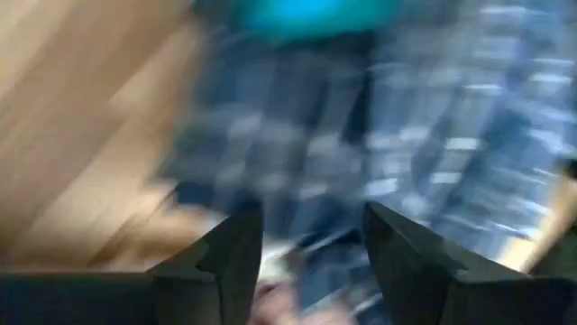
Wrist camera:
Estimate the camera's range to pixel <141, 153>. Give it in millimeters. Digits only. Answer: 157
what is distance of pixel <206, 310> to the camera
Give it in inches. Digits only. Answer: 2.0
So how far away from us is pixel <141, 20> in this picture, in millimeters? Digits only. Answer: 140
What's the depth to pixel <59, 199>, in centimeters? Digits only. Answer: 15.1
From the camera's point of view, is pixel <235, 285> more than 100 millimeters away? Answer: No
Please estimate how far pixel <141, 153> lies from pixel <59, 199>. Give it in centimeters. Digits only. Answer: 4.8
